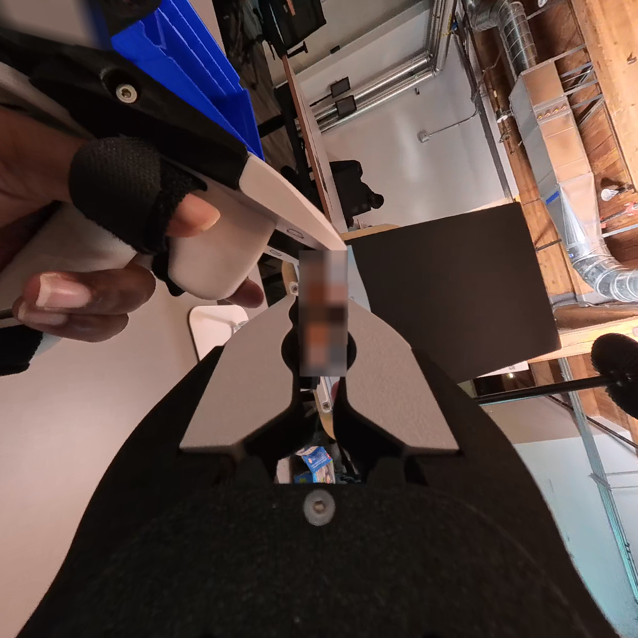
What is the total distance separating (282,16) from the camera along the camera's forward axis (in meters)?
3.017

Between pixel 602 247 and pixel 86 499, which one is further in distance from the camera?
pixel 602 247

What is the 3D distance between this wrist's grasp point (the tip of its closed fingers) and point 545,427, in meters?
5.584

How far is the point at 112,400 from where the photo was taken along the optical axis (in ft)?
0.963

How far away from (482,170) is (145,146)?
5.244 metres

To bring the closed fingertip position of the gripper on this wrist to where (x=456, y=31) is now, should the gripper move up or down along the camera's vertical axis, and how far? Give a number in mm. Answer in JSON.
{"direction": "up", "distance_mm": 4110}

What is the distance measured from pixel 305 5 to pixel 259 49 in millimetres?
1606

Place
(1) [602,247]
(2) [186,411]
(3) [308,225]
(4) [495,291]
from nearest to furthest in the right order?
(2) [186,411], (3) [308,225], (4) [495,291], (1) [602,247]

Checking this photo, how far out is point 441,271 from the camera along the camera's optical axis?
468 millimetres

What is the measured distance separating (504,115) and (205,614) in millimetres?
4370

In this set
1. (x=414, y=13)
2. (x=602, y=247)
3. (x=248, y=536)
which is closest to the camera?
(x=248, y=536)

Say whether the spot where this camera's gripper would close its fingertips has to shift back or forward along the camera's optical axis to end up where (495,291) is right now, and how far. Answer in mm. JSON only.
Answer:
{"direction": "forward", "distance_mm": 335}

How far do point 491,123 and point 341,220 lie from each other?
3402 mm

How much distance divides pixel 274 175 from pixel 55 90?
0.218ft

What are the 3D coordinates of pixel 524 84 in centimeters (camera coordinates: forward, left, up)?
(251.6, -192.9, 220.7)

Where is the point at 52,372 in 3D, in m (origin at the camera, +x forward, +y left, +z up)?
(0.252, 0.251, -0.050)

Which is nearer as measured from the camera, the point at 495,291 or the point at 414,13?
the point at 495,291

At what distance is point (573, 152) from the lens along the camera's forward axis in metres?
2.454

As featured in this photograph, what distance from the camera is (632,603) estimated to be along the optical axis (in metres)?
3.664

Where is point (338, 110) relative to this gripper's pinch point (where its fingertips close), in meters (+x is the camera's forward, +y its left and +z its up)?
(4.142, -0.317, 3.331)

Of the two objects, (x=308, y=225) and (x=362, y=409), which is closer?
(x=362, y=409)

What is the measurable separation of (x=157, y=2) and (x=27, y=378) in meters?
0.291

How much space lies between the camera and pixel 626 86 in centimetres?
214.7

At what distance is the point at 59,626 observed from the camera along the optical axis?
39 millimetres

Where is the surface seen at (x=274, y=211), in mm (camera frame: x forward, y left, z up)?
(105, 17, 42)

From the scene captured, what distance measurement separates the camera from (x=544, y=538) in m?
0.049

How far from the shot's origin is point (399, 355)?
0.091 m
